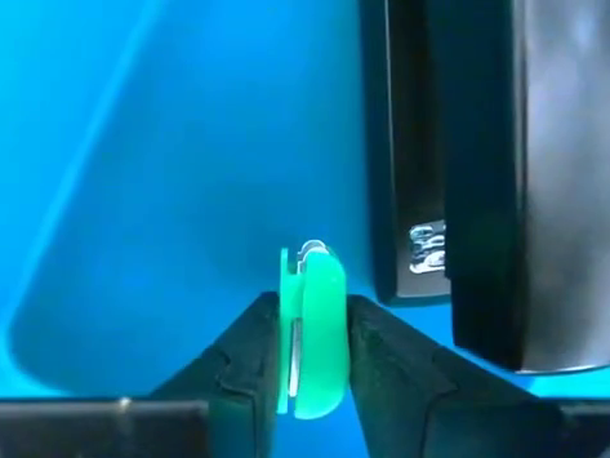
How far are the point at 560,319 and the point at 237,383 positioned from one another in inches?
2.35

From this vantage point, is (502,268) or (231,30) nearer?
(502,268)

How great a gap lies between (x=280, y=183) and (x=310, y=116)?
0.020 meters

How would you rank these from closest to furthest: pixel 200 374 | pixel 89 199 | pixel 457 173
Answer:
pixel 200 374, pixel 457 173, pixel 89 199

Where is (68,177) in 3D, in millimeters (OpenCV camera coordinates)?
(-62, -14, 105)

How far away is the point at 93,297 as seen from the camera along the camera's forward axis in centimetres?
11.5

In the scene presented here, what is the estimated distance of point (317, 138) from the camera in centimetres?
11.6

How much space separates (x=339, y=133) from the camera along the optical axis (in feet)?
0.382

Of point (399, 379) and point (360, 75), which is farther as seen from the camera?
point (360, 75)

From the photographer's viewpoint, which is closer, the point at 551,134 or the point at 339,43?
the point at 551,134

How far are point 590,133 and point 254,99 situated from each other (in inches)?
2.87

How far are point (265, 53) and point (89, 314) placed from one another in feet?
0.288

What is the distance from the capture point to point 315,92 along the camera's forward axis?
0.112 meters

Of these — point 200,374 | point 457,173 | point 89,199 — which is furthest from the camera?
point 89,199

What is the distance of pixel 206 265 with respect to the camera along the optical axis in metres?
0.120

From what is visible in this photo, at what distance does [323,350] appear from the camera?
94mm

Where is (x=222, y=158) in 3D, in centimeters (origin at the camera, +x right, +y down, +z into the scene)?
(-2.3, -1.9, 11.2)

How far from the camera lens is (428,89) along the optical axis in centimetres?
10.9

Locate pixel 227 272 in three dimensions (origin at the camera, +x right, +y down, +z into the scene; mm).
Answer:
(-23, 13, 121)

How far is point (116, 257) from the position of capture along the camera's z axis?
0.114m

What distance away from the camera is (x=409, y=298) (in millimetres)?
125

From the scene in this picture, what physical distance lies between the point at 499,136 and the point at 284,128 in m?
0.056

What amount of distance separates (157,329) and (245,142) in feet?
0.201
